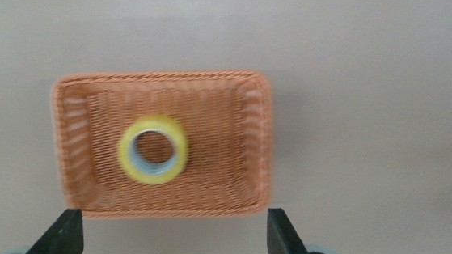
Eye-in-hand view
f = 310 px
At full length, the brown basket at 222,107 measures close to 12.9 in.
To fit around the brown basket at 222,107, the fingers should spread 9.2 in.
